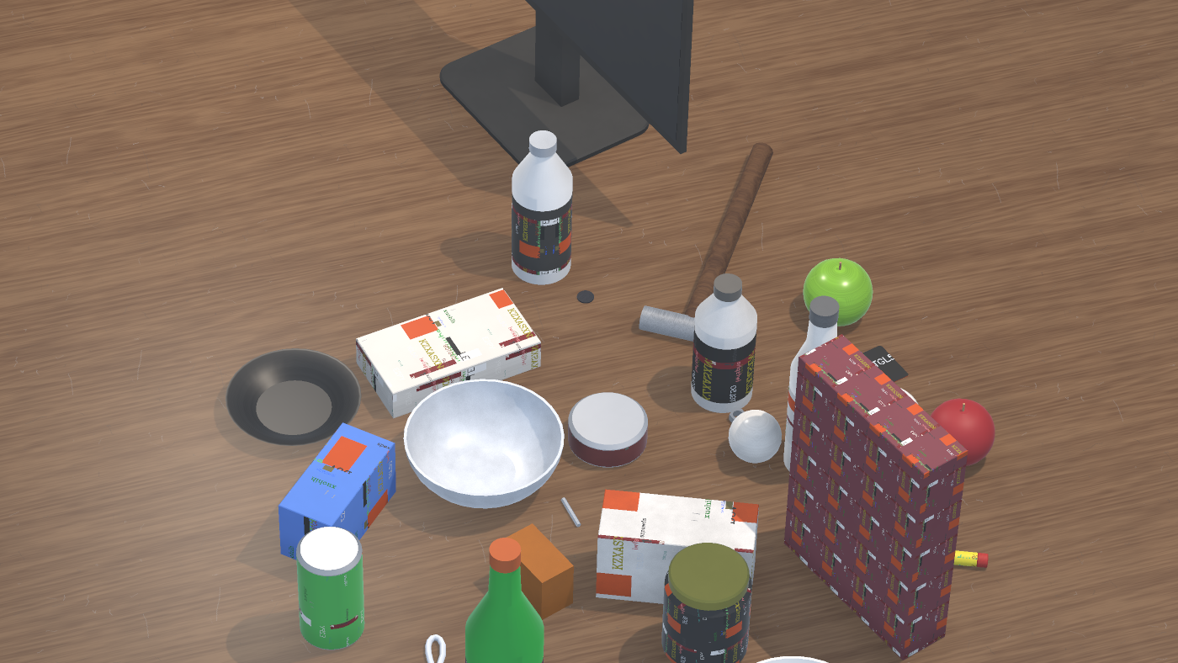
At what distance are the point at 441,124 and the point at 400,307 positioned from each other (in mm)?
304

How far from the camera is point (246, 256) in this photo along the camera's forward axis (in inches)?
178.83

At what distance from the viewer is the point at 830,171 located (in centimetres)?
465.9

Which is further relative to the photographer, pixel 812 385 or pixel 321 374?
pixel 321 374

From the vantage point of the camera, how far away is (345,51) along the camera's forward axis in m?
4.789

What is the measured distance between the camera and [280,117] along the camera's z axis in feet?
15.440

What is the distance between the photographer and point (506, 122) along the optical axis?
15.394 ft

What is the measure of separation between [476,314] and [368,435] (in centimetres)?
24.6

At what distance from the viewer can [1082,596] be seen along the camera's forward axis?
421.0cm

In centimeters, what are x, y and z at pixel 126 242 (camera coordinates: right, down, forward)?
(-51.8, -9.9, 455.4)

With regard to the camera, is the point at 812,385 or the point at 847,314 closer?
the point at 812,385

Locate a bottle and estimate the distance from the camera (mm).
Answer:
[504, 614], 3874 mm

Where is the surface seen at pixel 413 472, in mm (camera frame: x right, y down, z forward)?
(-186, 150, 4315)

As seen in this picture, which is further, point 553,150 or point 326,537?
point 553,150

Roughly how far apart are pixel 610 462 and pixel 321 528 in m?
0.371

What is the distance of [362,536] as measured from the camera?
424.8cm

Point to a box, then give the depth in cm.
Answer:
[660,535], 413.3 cm

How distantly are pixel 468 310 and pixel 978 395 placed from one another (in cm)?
56.2

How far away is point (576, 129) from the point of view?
468.5 cm
